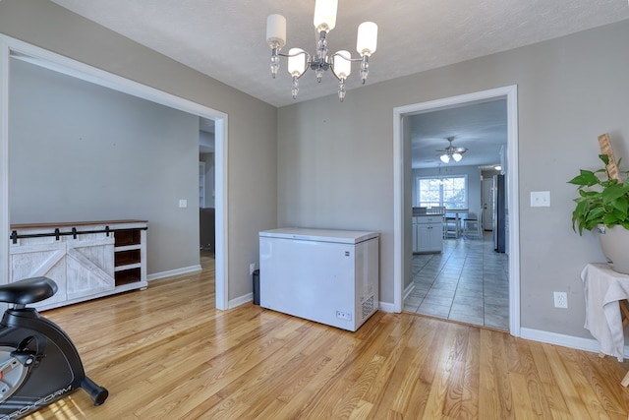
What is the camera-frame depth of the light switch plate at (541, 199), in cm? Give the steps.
Edges: (529, 199), (550, 199)
Real size across the view ~ 16.4 cm
Size in pixels = 550 - 529 = 21 px
Focal length ~ 270 px
Distance from the camera = focal length * real size / size in pixels = 270 * 16.4 / 21 = 210.9 cm
